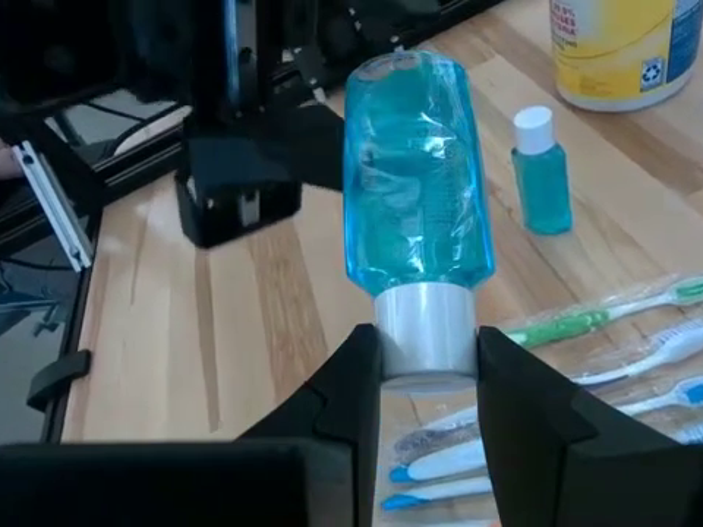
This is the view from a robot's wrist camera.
distance camera to the surface at x=675, y=230	29 cm
nearest to cam (the surface at x=84, y=185|the surface at x=607, y=296)	the surface at x=607, y=296
the surface at x=571, y=356 distance from lens	27 cm
